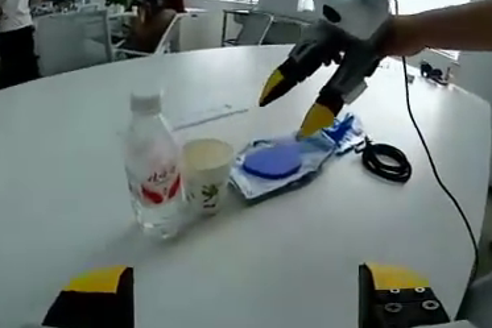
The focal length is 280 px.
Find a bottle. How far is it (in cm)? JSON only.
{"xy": [152, 152], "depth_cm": 25.6}
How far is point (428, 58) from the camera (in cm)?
195.5
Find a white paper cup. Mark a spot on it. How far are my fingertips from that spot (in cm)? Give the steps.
Where the fingertips would meet: pixel (240, 254), depth ~ 12.4 cm
White paper cup: pixel (207, 156), depth ~ 34.1 cm
Ahead = object depth - fingertip depth = 34.1 - 12.4 = 21.7 cm
Right of the fingertips ~ -4.5 cm
Down from the fingertips ~ -3.9 cm
Distance = sqrt(ahead**2 + right**2 + down**2) = sqrt(21.7**2 + (-4.5)**2 + (-3.9)**2) = 22.5 cm
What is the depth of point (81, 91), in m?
0.690
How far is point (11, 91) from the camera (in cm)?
67.6
